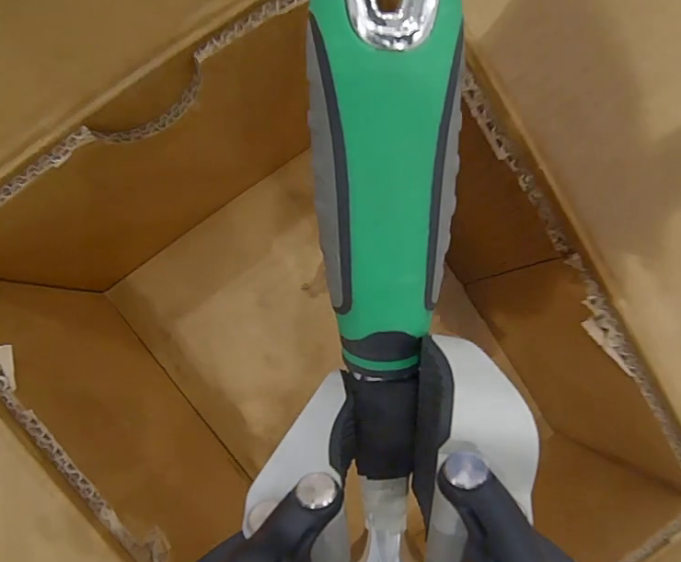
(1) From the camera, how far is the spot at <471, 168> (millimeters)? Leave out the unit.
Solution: 233
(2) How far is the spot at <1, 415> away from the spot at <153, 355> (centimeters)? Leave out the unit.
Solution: 15.1
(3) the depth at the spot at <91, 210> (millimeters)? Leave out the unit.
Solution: 235
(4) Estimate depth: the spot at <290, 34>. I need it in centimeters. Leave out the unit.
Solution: 21.4
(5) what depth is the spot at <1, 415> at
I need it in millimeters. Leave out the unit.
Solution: 180
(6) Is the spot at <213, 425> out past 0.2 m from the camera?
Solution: Yes.
